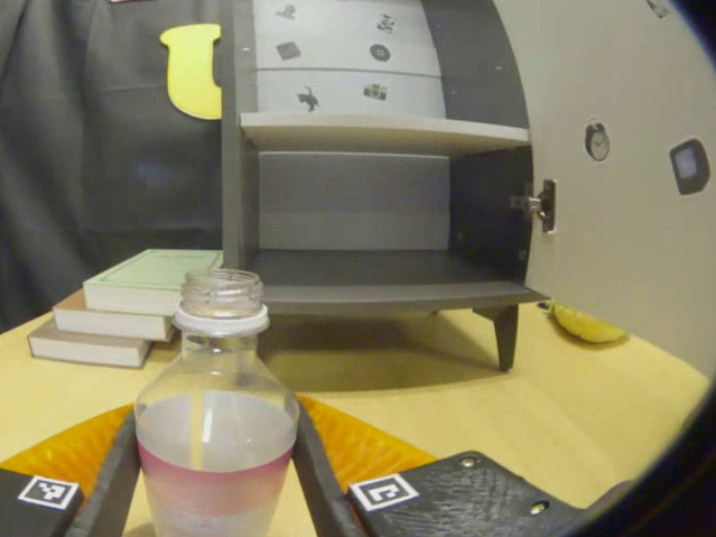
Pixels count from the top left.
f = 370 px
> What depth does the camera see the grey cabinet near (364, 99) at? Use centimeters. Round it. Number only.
60
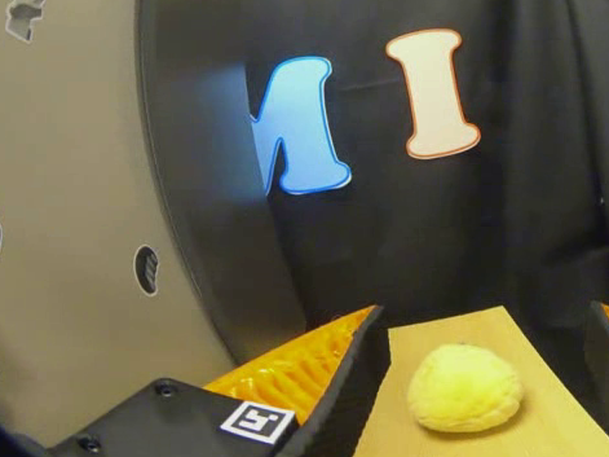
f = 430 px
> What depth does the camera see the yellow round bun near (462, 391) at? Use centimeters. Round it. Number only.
50
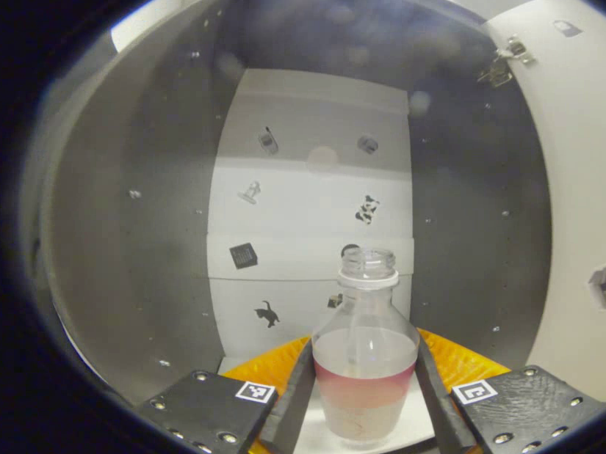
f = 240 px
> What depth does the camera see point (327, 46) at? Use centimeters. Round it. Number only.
29
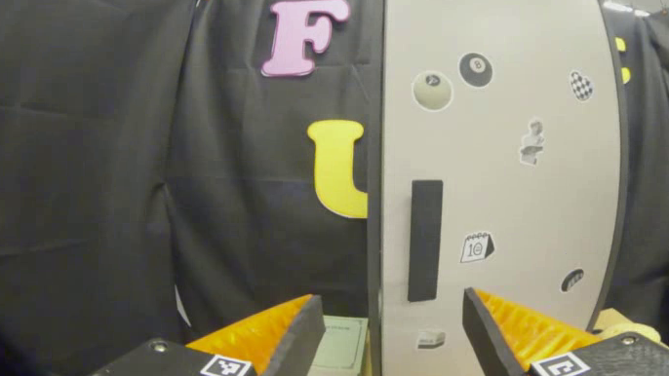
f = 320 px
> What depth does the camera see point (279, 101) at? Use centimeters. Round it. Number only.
93
